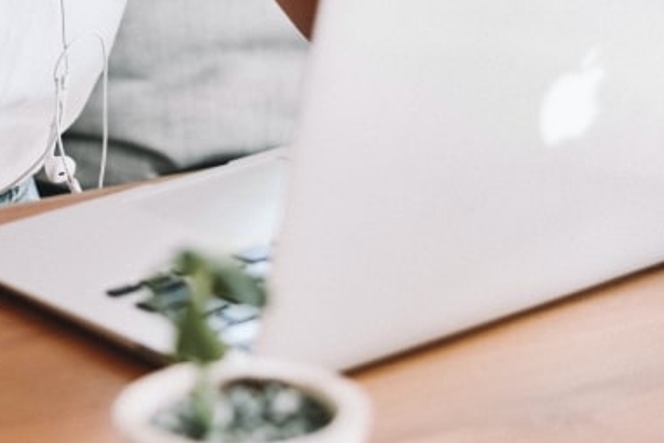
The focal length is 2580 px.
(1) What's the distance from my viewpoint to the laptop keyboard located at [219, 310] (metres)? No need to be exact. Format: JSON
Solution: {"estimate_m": 1.3}
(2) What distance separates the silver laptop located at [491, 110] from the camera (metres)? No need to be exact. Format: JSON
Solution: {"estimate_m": 1.2}
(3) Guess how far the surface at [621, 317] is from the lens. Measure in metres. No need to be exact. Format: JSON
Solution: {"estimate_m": 1.3}
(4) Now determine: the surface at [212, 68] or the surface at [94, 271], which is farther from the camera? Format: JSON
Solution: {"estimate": "surface at [212, 68]"}
